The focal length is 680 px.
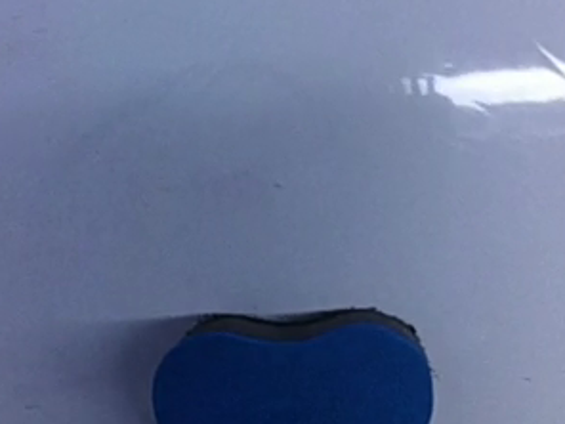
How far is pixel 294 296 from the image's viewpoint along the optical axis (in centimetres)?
10.7

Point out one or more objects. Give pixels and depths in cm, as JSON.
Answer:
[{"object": "blue eraser", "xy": [289, 400], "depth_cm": 8.8}]

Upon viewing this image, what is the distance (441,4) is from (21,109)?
0.074 metres

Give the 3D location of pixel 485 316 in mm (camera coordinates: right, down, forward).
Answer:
(32, 17, 103)

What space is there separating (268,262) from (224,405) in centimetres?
2.6

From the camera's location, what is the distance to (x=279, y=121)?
10.5 cm

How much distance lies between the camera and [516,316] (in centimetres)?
10.2

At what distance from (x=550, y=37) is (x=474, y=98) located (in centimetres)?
1.6

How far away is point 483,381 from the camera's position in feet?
0.339

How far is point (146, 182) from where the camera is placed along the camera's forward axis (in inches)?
4.28

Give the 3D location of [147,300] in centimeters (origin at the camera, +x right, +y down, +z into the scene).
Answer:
(-2.3, 1.5, 11.1)

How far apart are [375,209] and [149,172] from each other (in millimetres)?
37

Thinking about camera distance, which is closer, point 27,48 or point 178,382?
point 178,382

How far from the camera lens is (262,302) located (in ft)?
0.352

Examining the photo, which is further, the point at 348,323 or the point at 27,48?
the point at 27,48

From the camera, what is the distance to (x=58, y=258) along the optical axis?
0.375 ft

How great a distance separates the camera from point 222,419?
8.8cm
